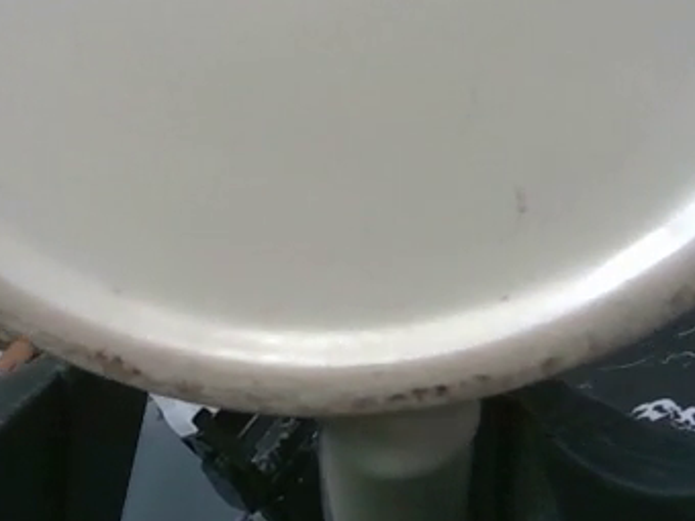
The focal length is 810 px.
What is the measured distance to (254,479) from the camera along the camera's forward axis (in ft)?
1.798

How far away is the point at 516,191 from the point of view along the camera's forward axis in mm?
70

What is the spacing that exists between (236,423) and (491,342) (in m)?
0.496

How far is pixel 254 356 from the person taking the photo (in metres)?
0.070

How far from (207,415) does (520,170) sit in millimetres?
496

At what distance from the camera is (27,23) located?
0.230 feet

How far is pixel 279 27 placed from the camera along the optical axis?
6.9cm

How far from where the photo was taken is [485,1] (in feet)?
0.223

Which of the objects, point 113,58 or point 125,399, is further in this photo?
point 125,399

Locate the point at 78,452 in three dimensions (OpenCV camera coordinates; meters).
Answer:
(-0.036, 0.025, 0.107)

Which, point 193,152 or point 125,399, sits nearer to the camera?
point 193,152

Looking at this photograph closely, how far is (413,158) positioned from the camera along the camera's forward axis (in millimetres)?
70

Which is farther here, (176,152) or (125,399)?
(125,399)

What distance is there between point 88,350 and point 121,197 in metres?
0.014

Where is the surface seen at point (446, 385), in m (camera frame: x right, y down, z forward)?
(0.009, 0.011, 0.070)

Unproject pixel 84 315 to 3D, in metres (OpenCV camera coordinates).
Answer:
(-0.023, 0.005, 0.069)

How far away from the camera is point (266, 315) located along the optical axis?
0.239 ft

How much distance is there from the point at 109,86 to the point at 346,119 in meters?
0.022

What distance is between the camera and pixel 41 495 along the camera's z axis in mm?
93

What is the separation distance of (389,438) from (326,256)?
24mm
